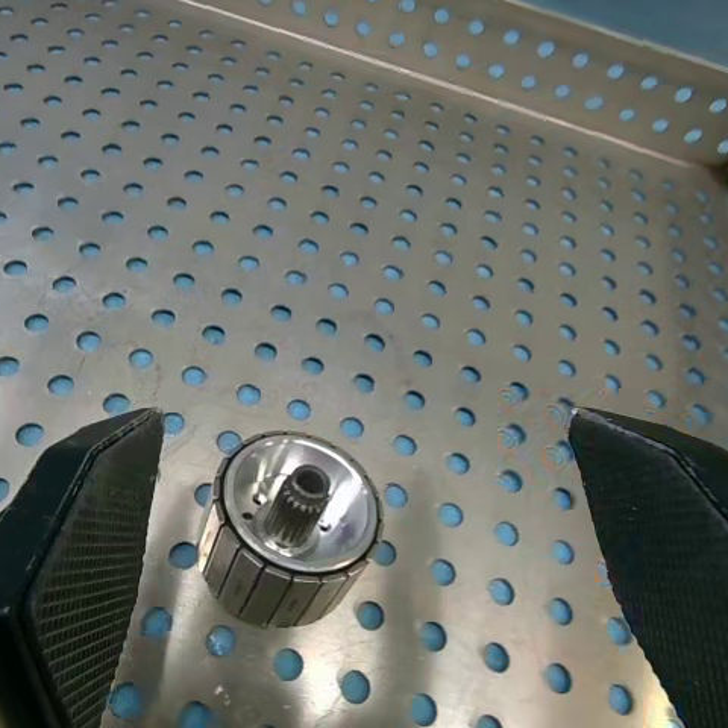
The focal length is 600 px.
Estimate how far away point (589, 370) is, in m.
0.195
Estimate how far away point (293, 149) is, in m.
0.227
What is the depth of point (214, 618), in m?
0.132
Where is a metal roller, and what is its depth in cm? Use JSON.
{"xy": [291, 522], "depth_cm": 11.5}
